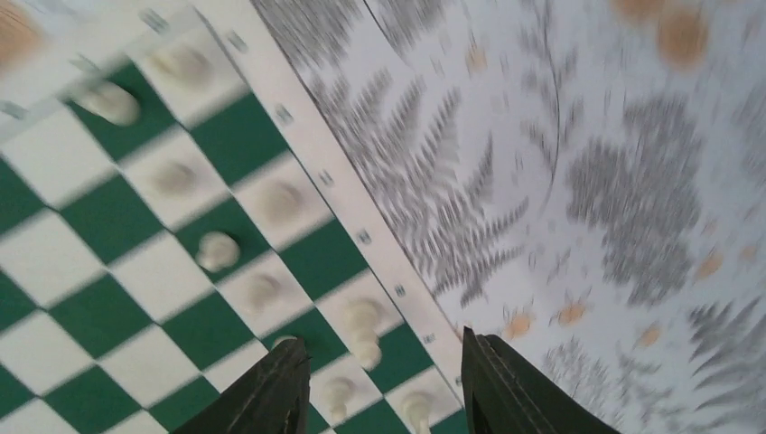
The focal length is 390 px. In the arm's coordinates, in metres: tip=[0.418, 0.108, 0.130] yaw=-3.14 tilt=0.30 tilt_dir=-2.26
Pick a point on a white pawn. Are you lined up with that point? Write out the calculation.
White pawn: at (216, 255)
Going straight down, the gripper lands at: (352, 239)
Offset right in the picture ≈ -0.068 m
Offset up in the picture ≈ -0.003 m
Picture right, in the arm's axes = (cos(yaw), sin(yaw)) = (cos(-3.14), sin(-3.14)) = (-1.000, -0.002)
Picture up, in the arm's axes = (-sin(yaw), cos(yaw)) = (0.002, -1.000)
Move = offset right × picture right + offset up × picture up = -0.068 × (-1.000, -0.002) + (-0.003) × (0.002, -1.000) = (0.068, 0.003) m
New position = tip + move = (0.418, 0.108) + (0.068, 0.003) = (0.486, 0.111) m
Distance to move = √(0.068² + 0.003²) = 0.068 m
Lined up (within 0.02 m)? 0.068 ≥ 0.02, so no
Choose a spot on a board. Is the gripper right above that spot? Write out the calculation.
Board: at (136, 330)
Going straight down, the gripper lands at: (352, 239)
Offset right in the picture ≈ -0.115 m
Offset up in the picture ≈ -0.044 m
Picture right, in the arm's axes = (cos(yaw), sin(yaw)) = (cos(-3.14), sin(-3.14)) = (-1.000, -0.002)
Picture up, in the arm's axes = (-sin(yaw), cos(yaw)) = (0.002, -1.000)
Move = offset right × picture right + offset up × picture up = -0.115 × (-1.000, -0.002) + (-0.044) × (0.002, -1.000) = (0.115, 0.044) m
New position = tip + move = (0.418, 0.108) + (0.115, 0.044) = (0.533, 0.152) m
Distance to move = √(0.115² + 0.044²) = 0.123 m
Lined up (within 0.02 m)? 0.123 ≥ 0.02, so no
